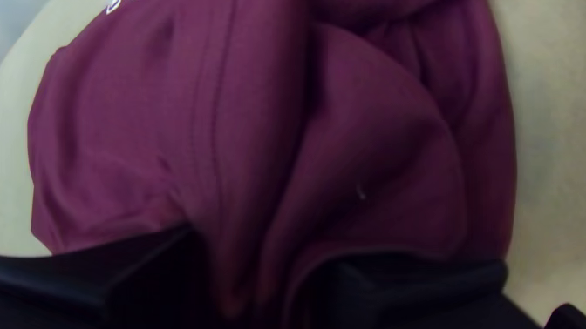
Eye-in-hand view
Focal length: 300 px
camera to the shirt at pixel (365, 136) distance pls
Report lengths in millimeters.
77mm
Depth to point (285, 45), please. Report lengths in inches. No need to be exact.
3in
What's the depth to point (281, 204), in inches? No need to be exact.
3in
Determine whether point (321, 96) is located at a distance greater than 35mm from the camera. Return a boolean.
true
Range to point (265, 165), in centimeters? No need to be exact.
8cm
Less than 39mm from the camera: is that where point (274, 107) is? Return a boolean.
false
